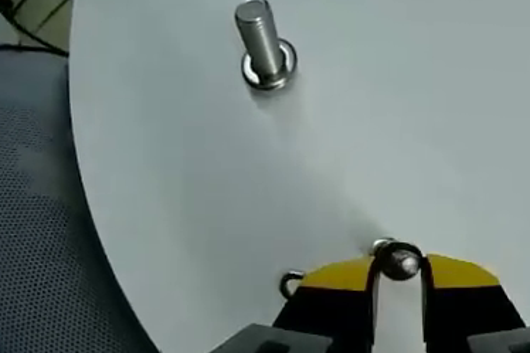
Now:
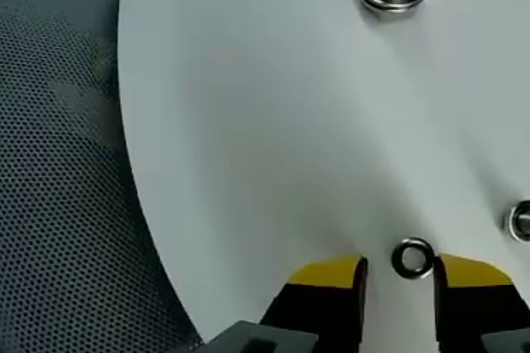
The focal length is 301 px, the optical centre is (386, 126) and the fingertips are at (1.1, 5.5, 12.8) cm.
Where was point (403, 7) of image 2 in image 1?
[279, 83]
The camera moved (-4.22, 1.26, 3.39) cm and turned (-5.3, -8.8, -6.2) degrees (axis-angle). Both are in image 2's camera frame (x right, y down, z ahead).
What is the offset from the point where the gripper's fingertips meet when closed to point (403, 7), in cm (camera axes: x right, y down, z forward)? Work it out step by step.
Match in image 1: (279, 83)
Lens distortion: too large to triangulate
Depth ≈ 14.0 cm
Right of the camera ≈ 0.8 cm
Down from the camera ≈ -5.8 cm
Offset = (right, down, depth) - fingertips = (0.8, -5.8, 14.0) - (1.1, 5.5, 12.8) = (-0.3, -11.3, 1.2) cm
Between the fingers? no
